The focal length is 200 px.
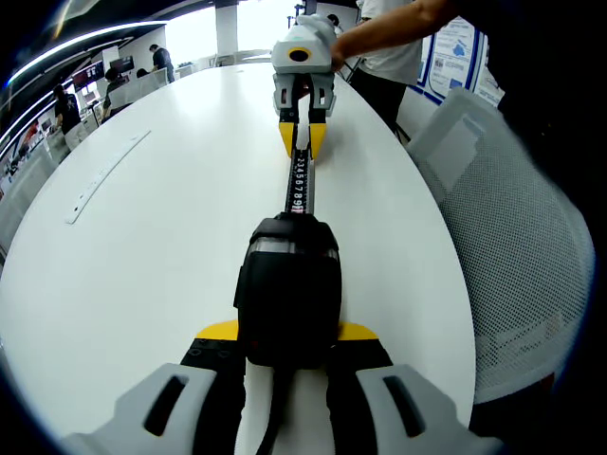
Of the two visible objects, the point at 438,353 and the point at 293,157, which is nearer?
the point at 438,353

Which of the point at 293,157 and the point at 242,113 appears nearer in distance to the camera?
the point at 293,157

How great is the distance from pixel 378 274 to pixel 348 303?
42mm

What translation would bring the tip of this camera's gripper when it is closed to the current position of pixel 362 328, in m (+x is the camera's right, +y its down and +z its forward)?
(0.034, -0.005, -0.019)

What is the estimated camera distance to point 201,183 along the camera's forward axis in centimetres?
23.1

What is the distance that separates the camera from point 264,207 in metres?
0.210

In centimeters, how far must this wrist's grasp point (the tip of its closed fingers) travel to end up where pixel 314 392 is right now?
5.9

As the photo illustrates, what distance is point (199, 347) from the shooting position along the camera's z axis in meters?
0.074

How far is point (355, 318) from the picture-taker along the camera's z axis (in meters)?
0.144

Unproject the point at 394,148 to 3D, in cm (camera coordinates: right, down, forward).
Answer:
(18.9, -15.7, 32.3)

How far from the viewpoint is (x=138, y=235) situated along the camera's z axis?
0.580ft

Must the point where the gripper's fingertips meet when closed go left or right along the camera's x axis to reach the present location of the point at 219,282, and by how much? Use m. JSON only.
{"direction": "left", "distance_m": 0.067}

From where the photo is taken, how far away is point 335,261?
7.8cm

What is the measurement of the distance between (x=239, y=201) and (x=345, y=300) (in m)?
0.149

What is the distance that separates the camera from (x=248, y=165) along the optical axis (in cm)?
25.5

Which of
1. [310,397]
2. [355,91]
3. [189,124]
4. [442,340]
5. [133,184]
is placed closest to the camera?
[310,397]

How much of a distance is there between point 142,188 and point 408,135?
2.766 metres

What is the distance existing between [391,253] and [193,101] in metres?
0.684

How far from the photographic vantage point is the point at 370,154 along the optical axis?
0.298 m

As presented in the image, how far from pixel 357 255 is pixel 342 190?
91 mm

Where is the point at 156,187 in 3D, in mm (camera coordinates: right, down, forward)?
(-191, -61, 225)

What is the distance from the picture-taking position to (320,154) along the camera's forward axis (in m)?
0.283

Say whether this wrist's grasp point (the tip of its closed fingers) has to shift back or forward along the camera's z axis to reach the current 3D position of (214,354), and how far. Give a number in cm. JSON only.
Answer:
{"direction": "back", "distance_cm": 4.5}

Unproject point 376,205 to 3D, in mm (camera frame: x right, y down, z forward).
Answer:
(97, -31, 223)

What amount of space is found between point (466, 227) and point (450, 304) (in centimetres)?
16.7

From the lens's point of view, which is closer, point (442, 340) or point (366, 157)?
point (442, 340)

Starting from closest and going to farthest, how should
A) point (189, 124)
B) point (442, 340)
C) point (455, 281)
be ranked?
point (442, 340)
point (455, 281)
point (189, 124)
